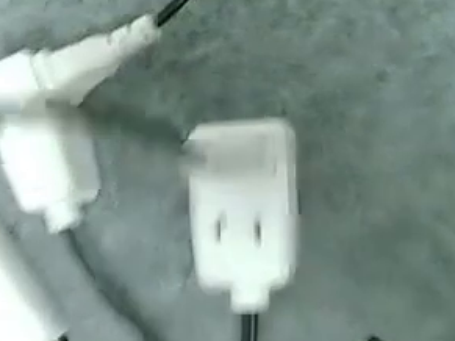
[request] Can you tell how far the white plug at (x=241, y=168) is from the camera, in centimetres? Digits only.
[reply] 19.5
[request] how wide is the white plug at (x=241, y=168), more than 4 cm?
[reply] Nope.
[request] What would a ruler say the white plug at (x=241, y=168) is, lengthwise, in centimetres? Digits only.
[reply] 5.4
